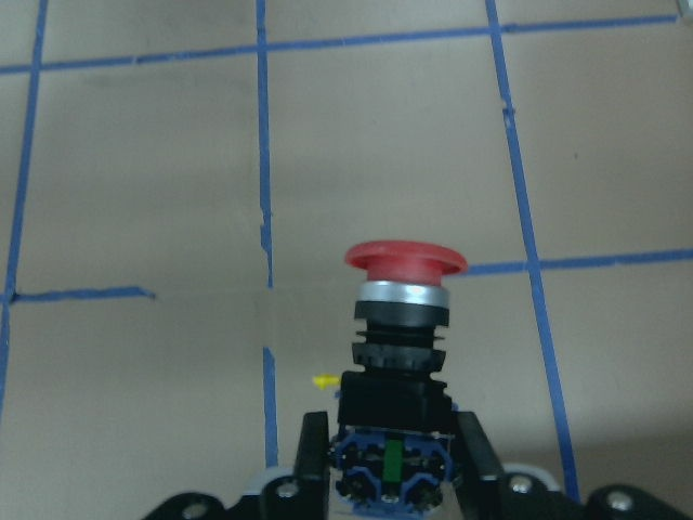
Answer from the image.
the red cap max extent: 3.6 cm
